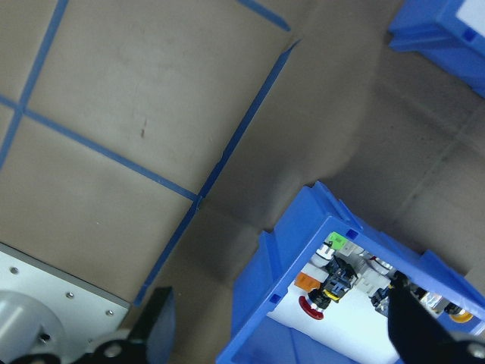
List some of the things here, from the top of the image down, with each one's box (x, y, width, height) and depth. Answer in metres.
1. blue plastic bin: [389, 0, 96, 97]; 0.277 m
2. blue plastic bin: [217, 182, 268, 182]; 0.373 m
3. green plastic block: [328, 232, 19, 18]; 0.413 m
4. white electrical component: [339, 240, 26, 17]; 0.414 m
5. white electrical component: [311, 243, 25, 25]; 0.421 m
6. white electrical component: [368, 257, 25, 18]; 0.430 m
7. white electrical component: [354, 259, 36, 38]; 0.435 m
8. white electrical component: [302, 263, 27, 19]; 0.425 m
9. orange plastic block: [294, 272, 27, 20]; 0.428 m

